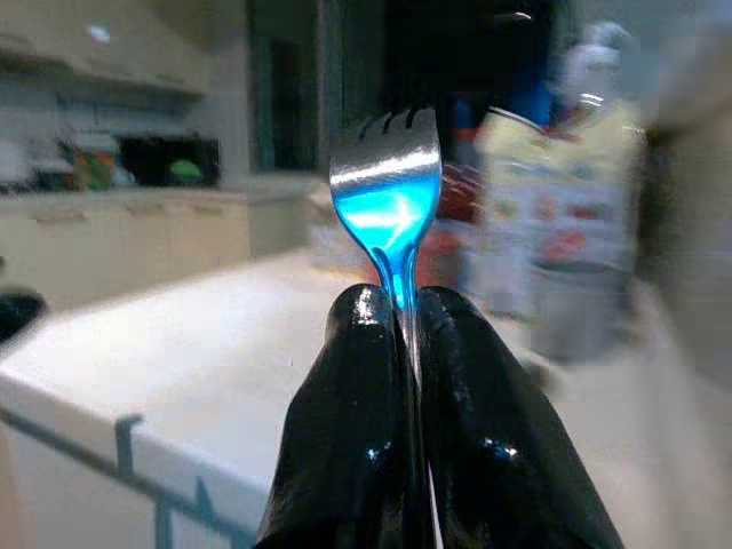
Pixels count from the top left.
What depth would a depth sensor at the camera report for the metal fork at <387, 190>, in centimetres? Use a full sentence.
Relative to the camera, the metal fork at <387, 190> sits at a depth of 11.7 cm.

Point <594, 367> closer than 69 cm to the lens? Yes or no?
Yes

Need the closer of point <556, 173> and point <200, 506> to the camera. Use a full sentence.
Between point <556, 173> and point <200, 506>, the one that comes first in depth is point <200, 506>.

